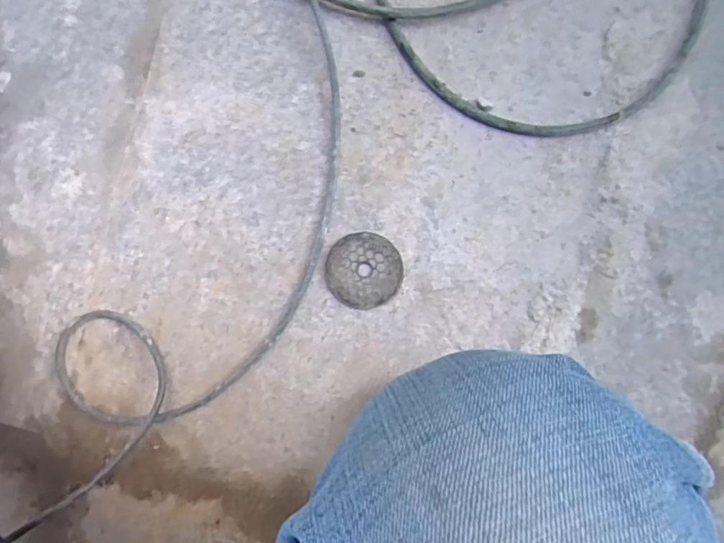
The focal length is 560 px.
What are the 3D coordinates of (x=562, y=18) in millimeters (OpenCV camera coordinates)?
(173, -219, 481)

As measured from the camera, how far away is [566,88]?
0.490m

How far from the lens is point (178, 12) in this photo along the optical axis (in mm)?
487

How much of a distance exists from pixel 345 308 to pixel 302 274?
0.051 metres

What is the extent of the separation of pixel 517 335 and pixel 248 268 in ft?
0.849

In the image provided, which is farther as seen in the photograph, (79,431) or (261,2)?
(79,431)

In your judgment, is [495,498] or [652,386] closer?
[495,498]

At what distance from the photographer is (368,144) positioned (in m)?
0.500

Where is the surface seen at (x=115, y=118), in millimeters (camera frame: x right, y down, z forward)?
(-222, -138, 501)

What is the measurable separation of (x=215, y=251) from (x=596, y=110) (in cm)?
36.2

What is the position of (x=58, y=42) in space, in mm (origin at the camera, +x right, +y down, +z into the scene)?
(-269, -203, 493)

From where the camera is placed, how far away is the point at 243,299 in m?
0.520

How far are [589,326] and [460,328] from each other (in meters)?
0.119

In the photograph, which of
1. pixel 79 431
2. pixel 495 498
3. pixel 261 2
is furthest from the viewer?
pixel 79 431

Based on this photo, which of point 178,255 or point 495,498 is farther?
point 178,255

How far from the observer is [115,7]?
1.601 ft

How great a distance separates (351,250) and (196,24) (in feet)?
0.792

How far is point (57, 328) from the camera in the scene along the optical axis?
52.4cm

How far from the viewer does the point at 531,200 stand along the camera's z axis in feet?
1.647

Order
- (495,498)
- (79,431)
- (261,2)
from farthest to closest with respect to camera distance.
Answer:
(79,431), (261,2), (495,498)

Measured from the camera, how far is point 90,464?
0.540 meters

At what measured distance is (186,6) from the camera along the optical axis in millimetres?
487

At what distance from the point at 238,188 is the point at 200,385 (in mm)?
190
